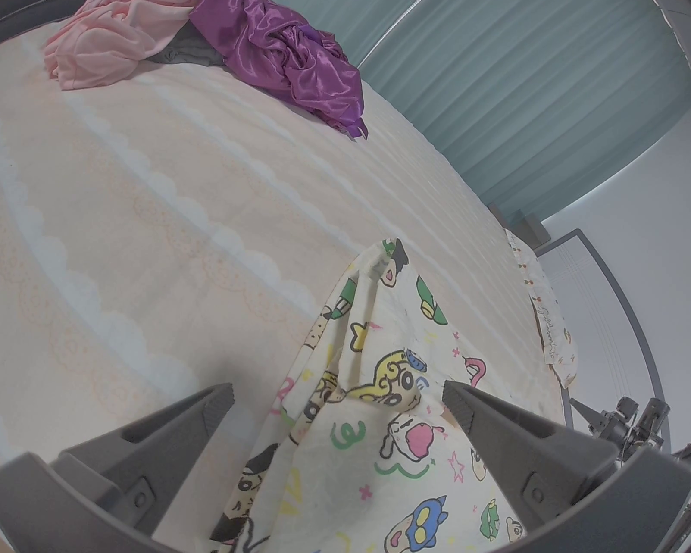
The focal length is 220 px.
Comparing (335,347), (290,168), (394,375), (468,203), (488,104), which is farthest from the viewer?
(488,104)

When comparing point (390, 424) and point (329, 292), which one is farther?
point (329, 292)

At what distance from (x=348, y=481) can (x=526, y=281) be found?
1.077 m

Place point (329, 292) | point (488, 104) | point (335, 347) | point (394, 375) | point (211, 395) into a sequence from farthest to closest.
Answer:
point (488, 104) > point (329, 292) > point (335, 347) > point (394, 375) > point (211, 395)

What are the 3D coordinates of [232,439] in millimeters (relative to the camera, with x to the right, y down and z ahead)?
(-48, 72, 77)

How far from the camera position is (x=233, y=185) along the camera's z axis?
0.471ft

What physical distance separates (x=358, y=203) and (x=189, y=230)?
0.169m

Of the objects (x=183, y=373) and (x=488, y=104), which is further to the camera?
(x=488, y=104)

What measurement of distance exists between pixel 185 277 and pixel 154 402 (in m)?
0.061

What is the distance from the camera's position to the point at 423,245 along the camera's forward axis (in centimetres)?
28.3

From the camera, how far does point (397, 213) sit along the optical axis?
282 millimetres

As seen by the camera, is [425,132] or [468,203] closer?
[468,203]

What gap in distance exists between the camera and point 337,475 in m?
0.075

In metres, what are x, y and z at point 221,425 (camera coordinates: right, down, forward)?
(-0.053, 0.065, 0.078)

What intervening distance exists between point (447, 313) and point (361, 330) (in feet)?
0.526

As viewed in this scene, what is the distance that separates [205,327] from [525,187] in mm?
1864

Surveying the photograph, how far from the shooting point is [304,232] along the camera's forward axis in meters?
0.165

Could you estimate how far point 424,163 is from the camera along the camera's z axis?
0.579m

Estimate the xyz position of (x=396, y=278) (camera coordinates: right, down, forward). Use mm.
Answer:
(35, 1, 155)

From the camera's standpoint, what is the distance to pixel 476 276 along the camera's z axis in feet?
1.233

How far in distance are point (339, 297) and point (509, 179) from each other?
170.4 cm

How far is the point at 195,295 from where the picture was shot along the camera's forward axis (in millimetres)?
97

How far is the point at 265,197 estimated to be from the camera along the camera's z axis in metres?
0.158
